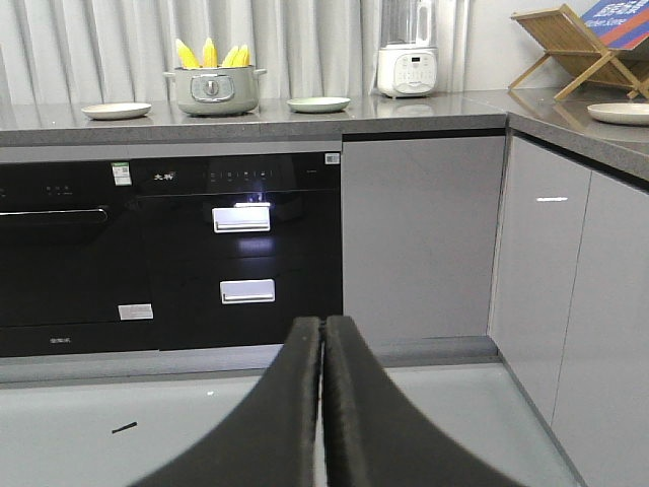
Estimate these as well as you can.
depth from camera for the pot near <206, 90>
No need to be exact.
about 140 centimetres

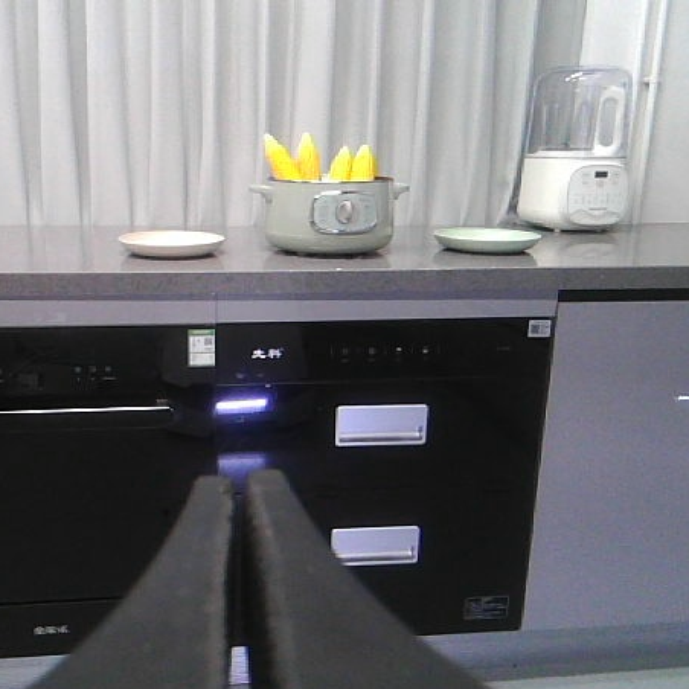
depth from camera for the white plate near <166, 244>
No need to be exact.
about 137 centimetres

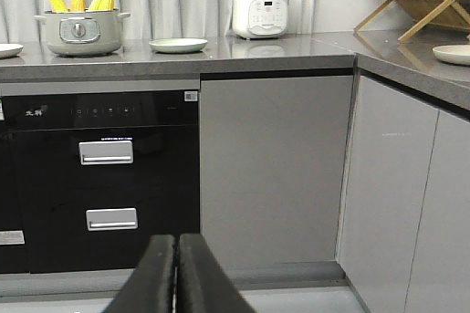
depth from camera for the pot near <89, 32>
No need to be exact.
about 136 centimetres

